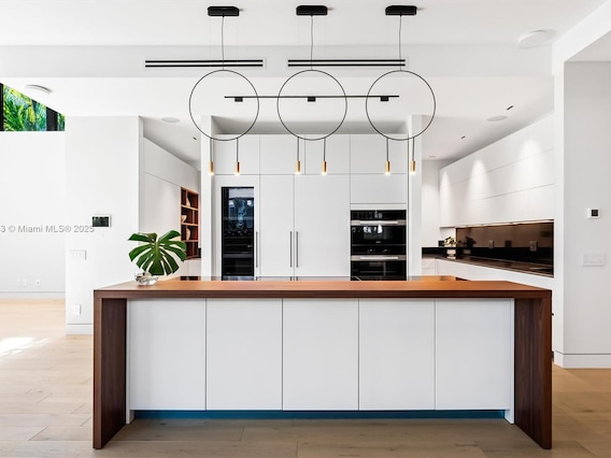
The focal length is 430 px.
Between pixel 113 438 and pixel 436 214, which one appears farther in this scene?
pixel 436 214

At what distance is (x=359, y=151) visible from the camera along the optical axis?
17.5ft

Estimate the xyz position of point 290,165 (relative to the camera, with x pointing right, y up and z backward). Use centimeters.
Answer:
(-18, 78, -530)

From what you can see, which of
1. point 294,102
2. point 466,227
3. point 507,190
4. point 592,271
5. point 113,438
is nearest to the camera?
point 113,438

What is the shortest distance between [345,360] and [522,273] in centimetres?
292

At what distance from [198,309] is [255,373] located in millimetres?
554

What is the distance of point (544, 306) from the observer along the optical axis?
2559mm

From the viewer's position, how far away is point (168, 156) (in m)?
6.53

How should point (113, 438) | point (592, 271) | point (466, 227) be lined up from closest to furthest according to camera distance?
1. point (113, 438)
2. point (592, 271)
3. point (466, 227)

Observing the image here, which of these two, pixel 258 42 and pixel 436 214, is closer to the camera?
pixel 258 42

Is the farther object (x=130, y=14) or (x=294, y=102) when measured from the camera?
(x=294, y=102)

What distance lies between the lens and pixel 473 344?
2.80 m

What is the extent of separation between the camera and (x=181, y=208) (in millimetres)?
7419

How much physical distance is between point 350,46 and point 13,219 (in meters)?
6.97

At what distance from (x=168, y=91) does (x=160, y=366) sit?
280 centimetres

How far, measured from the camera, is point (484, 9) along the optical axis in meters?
3.38

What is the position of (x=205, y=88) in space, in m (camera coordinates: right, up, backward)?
(-0.98, 1.38, -4.26)

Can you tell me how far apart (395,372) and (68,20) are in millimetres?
3708

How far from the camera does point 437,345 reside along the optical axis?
2798 millimetres

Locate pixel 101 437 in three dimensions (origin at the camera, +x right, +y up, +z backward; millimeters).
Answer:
(-1172, -1196, -2484)

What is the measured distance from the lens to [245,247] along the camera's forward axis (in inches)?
207

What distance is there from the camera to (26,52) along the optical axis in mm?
3984

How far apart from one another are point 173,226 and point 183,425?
441 centimetres
